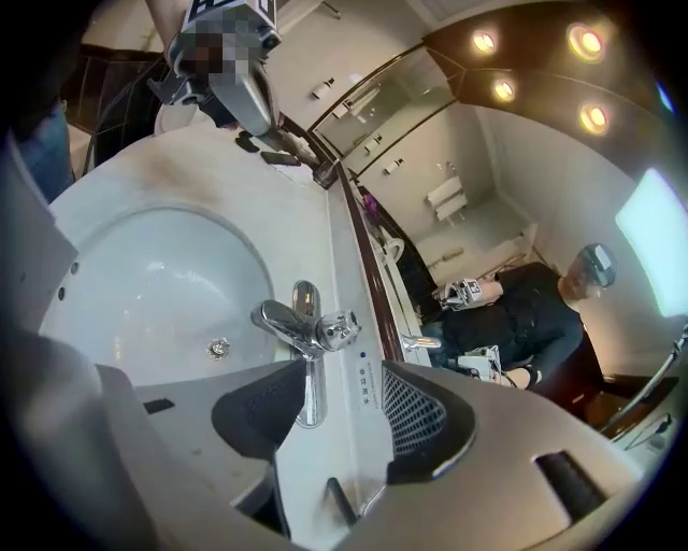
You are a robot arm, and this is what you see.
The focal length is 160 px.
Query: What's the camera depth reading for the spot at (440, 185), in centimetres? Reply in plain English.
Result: In this image, the depth of the spot at (440, 185) is roughly 121.0 cm.
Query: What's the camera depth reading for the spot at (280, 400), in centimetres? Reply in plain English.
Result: In this image, the depth of the spot at (280, 400) is roughly 7.6 cm.
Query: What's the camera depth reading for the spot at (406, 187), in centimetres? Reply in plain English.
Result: In this image, the depth of the spot at (406, 187) is roughly 124.4 cm.
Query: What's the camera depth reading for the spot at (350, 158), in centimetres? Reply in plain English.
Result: In this image, the depth of the spot at (350, 158) is roughly 109.2 cm.
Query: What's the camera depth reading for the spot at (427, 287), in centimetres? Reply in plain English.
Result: In this image, the depth of the spot at (427, 287) is roughly 166.3 cm.
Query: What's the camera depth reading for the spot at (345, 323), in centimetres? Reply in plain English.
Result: In this image, the depth of the spot at (345, 323) is roughly 21.5 cm.
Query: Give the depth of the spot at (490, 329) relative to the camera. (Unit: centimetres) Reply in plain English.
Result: The z-distance from the camera to the spot at (490, 329) is 56.7 cm.
